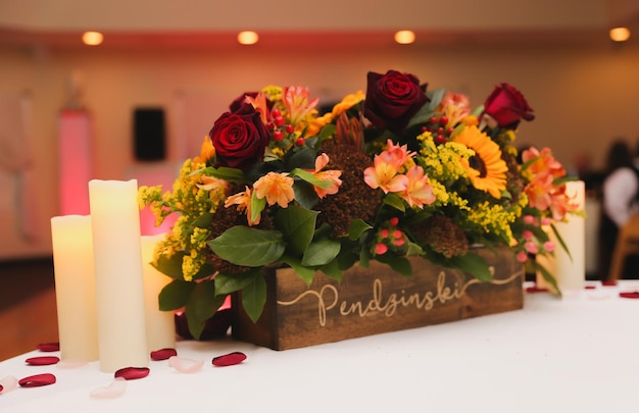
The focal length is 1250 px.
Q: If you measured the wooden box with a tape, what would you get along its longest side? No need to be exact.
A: Approximately 1 foot.
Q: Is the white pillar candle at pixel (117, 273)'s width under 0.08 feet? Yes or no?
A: no
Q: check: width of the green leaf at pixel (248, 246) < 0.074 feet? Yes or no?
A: no
